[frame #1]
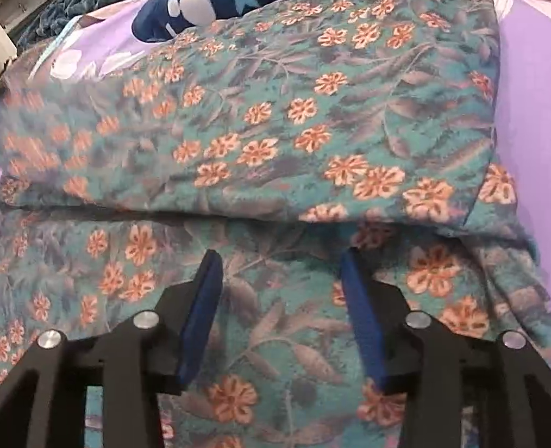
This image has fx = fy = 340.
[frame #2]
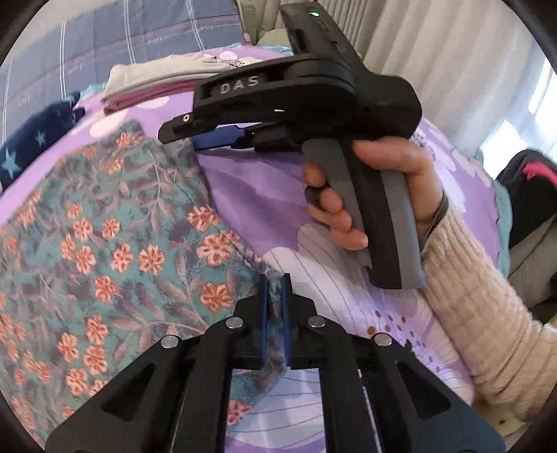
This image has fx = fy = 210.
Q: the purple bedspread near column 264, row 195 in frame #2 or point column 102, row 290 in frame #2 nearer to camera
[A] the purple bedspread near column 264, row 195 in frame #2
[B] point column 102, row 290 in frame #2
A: [B]
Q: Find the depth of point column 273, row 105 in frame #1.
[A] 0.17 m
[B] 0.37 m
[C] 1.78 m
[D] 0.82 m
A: [A]
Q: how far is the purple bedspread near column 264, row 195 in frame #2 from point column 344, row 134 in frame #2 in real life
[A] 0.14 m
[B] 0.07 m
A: [B]
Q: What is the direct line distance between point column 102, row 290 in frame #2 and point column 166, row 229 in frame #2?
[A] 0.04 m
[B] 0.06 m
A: [B]
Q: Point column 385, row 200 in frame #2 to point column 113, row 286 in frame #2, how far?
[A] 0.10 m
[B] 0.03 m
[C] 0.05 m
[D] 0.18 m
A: [D]
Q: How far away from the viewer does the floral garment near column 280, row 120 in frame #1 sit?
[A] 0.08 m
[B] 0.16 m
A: [B]
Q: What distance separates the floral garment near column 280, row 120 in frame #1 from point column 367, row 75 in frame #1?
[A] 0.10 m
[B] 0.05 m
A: [B]
